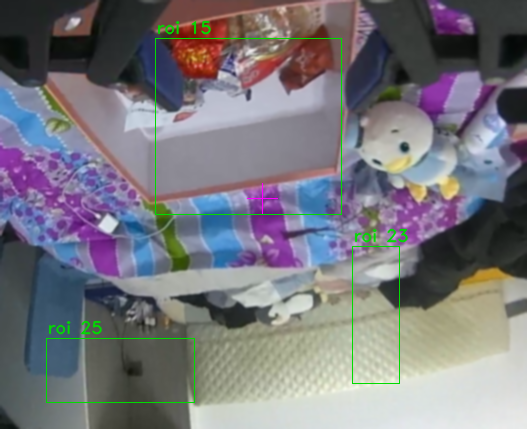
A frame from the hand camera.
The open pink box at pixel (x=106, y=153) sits 0.5 meters from the camera.
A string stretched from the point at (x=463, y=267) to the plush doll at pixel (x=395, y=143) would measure 0.6 meters.
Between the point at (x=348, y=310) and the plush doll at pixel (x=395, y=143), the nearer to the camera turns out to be the plush doll at pixel (x=395, y=143).
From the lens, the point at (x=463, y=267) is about 0.9 meters away.
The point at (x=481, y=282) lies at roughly 1.9 meters from the camera.
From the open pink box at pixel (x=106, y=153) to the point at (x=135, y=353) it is 2.0 meters.
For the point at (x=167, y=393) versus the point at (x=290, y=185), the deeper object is the point at (x=167, y=393).
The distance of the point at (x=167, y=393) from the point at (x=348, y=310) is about 1.1 meters.
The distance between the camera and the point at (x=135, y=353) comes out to 2.2 meters.
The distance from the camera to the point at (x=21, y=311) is 1.9 meters.
